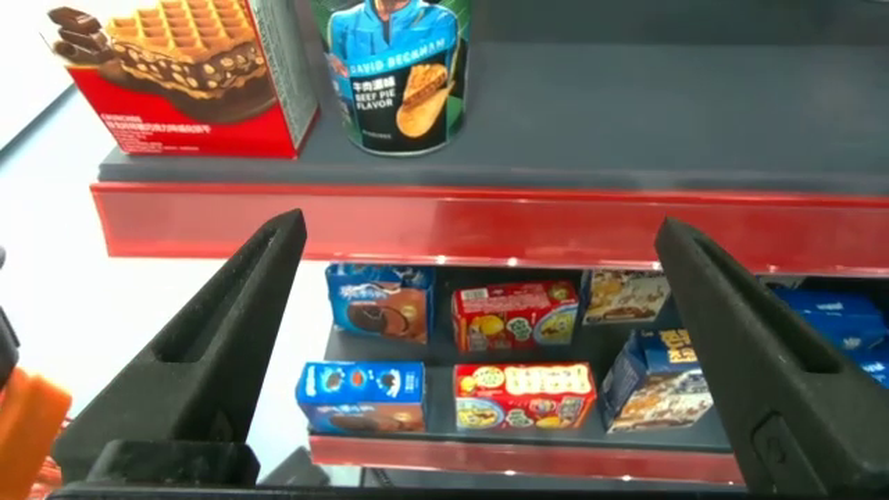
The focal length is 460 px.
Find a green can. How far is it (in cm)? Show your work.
Location: (400, 77)
Edges: (331, 77), (466, 77)
Size in the image = 466 − 331 = 135 px
Real size ≈ 6.1 cm
Depth = focal length × real size ÷ size in the image = 460 × 6.1 ÷ 135 = 20.8 cm
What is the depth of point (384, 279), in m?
0.538
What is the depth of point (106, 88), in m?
0.200
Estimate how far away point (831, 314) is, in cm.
46.1
